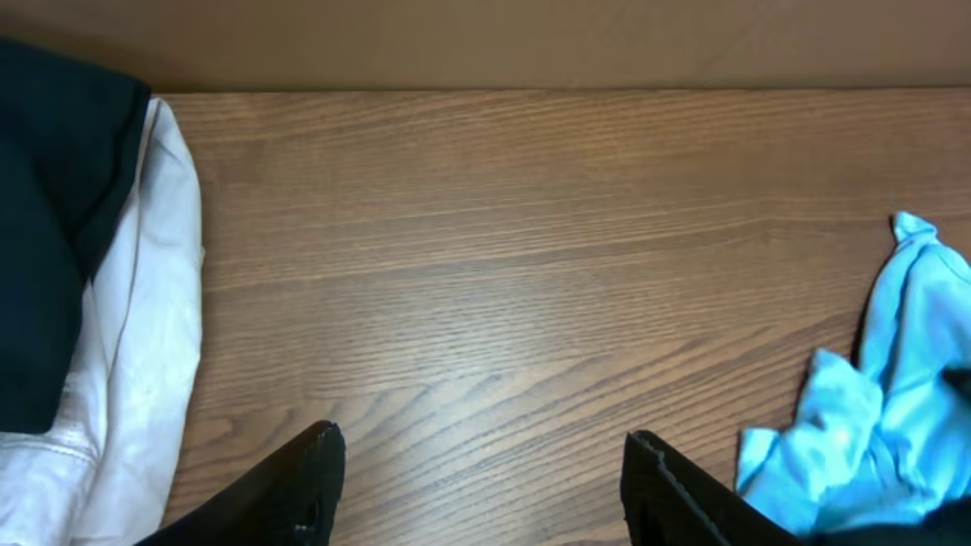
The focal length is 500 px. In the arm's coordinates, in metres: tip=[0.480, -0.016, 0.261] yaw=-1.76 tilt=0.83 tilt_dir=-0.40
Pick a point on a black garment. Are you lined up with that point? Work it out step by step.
Black garment: at (72, 105)
Where the gripper would land if lowered vertically: (393, 451)
Gap right in the picture ≈ -0.172 m
Gap up in the picture ≈ 0.153 m
Picture right, in the arm's axes = (cos(yaw), sin(yaw)) = (cos(-1.76), sin(-1.76)) = (-0.188, -0.982)
Picture up, in the arm's axes = (-sin(yaw), cos(yaw)) = (0.982, -0.188)
Move = gap right × picture right + gap up × picture up = -0.172 × (-0.188, -0.982) + 0.153 × (0.982, -0.188) = (0.183, 0.140) m
Target = tip + move = (0.480, -0.016) + (0.183, 0.140) = (0.663, 0.124) m
Distance to move = √(0.183² + 0.140²) = 0.230 m
Lined up (within 0.02 m)? 0.230 ≥ 0.02, so no
